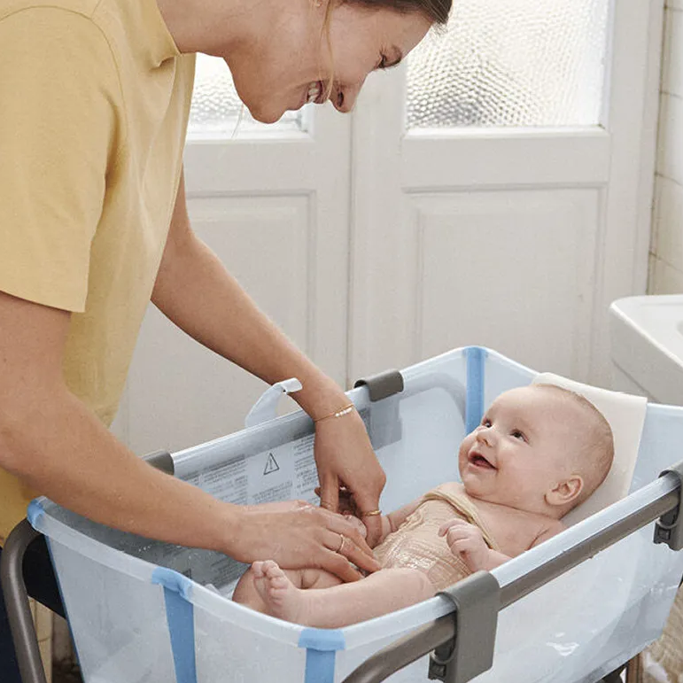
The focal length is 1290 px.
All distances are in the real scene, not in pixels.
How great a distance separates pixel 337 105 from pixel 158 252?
0.69ft

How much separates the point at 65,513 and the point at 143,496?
0.14 m

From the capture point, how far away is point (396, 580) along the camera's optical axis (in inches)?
47.9

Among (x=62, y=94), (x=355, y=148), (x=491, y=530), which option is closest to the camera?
(x=62, y=94)

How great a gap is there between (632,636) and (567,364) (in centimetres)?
135

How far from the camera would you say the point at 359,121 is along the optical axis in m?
2.43

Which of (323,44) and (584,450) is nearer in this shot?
(323,44)

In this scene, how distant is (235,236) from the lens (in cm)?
243

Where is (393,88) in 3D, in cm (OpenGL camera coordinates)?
(10, 48, -242)

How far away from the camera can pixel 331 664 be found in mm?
945

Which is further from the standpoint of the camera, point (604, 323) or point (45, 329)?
point (604, 323)

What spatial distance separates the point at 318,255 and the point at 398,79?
365 mm

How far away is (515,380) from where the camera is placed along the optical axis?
1.61 m

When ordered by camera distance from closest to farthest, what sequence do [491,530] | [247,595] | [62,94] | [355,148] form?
1. [62,94]
2. [247,595]
3. [491,530]
4. [355,148]

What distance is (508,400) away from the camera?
1.54 meters

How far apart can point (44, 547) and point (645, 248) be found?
5.47 feet

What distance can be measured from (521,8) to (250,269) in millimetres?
721

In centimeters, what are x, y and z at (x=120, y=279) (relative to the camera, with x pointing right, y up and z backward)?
(-19, 5, -111)

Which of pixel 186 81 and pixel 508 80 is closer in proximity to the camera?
pixel 186 81

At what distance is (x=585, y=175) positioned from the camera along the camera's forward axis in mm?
2563

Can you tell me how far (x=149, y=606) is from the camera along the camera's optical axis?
105cm

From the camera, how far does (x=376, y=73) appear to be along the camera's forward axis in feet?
7.81

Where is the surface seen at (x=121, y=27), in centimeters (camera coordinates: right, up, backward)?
(-17, 24, -100)
